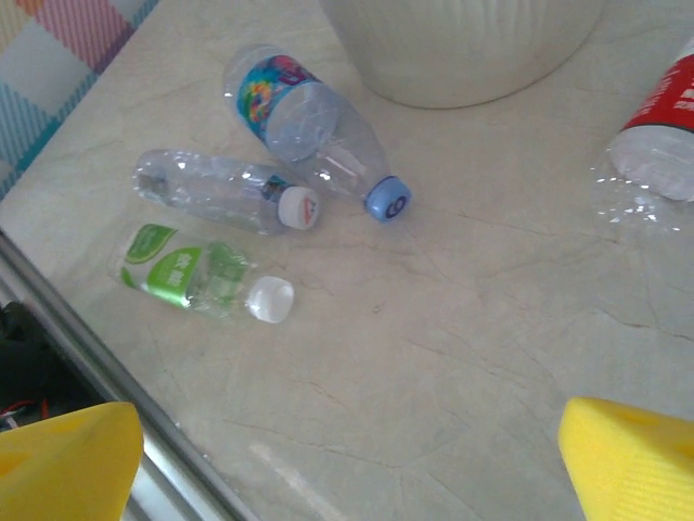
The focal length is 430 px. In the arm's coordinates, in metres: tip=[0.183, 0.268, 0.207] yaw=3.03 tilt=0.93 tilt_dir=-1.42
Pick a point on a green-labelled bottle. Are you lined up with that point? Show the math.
Green-labelled bottle: pixel (195, 277)
Where the gripper would land, going straight down: (453, 441)
Gap right in the image ≈ -0.166 m
Gap up in the image ≈ 0.112 m
Image right, in the arm's axes = (cos(yaw), sin(yaw)) = (cos(3.03), sin(3.03)) = (-0.994, 0.111)
Image up, in the arm's axes = (-sin(yaw), cos(yaw)) = (-0.111, -0.994)
Move = gap right × image right + gap up × image up = -0.166 × (-0.994, 0.111) + 0.112 × (-0.111, -0.994) = (0.153, -0.130) m
New position = tip + move = (0.183, 0.268) + (0.153, -0.130) = (0.336, 0.138) m
Length of the move = √(0.153² + (-0.130)²) = 0.201 m
Lined up (within 0.02 m)? 0.201 ≥ 0.02, so no
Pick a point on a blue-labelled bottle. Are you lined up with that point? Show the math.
Blue-labelled bottle: pixel (309, 119)
Where the gripper would land, going straight down: (453, 441)
Gap right in the image ≈ -0.072 m
Gap up in the image ≈ 0.218 m
Image right, in the arm's axes = (cos(yaw), sin(yaw)) = (cos(3.03), sin(3.03)) = (-0.994, 0.111)
Image up, in the arm's axes = (-sin(yaw), cos(yaw)) = (-0.111, -0.994)
Move = gap right × image right + gap up × image up = -0.072 × (-0.994, 0.111) + 0.218 × (-0.111, -0.994) = (0.047, -0.225) m
New position = tip + move = (0.183, 0.268) + (0.047, -0.225) = (0.230, 0.043) m
Length of the move = √(0.047² + (-0.225)²) = 0.230 m
Lined up (within 0.02 m)? 0.230 ≥ 0.02, so no
